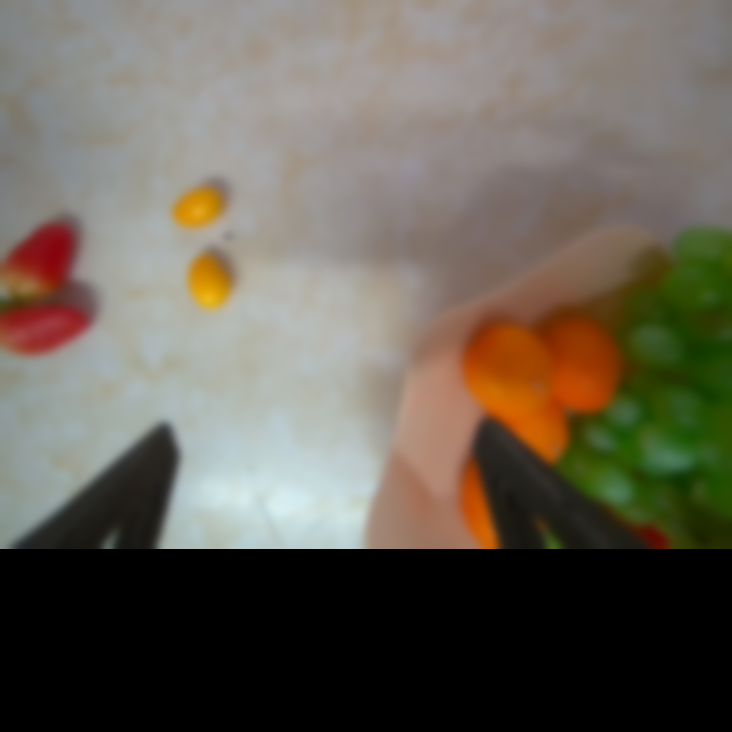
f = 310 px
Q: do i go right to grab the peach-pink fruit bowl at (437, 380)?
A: Yes.
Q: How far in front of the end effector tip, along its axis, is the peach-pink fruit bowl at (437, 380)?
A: 2.4 in.
